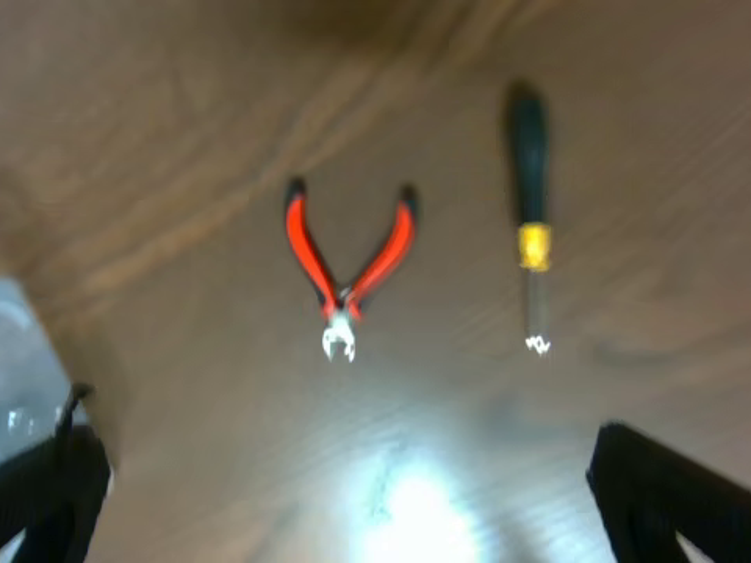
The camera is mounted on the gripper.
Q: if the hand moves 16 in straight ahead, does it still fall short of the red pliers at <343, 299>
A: No.
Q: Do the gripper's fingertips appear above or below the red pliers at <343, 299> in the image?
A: Below.
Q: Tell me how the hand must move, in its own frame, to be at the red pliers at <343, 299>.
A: Left by 0.1 in; down by 2.9 in; forward by 8.4 in.
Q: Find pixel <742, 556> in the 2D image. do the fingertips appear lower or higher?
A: Higher.
